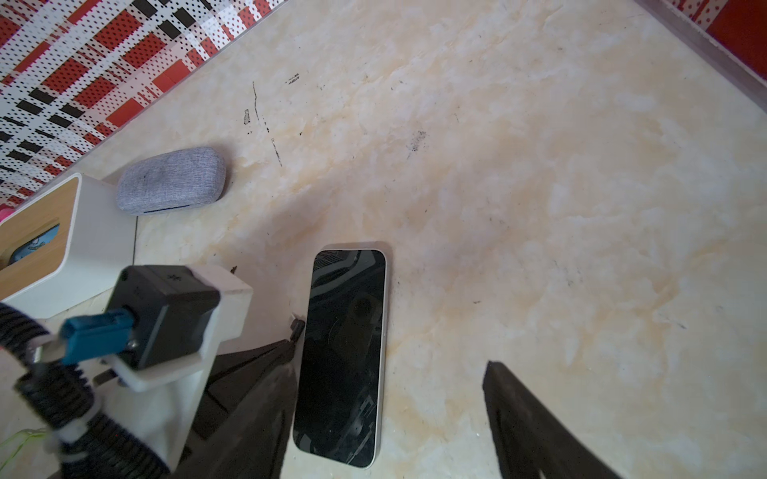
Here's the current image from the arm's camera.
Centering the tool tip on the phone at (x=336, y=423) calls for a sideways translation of 3.9 cm to the left.
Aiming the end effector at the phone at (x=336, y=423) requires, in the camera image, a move down.
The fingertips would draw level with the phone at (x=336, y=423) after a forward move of 6.0 cm.
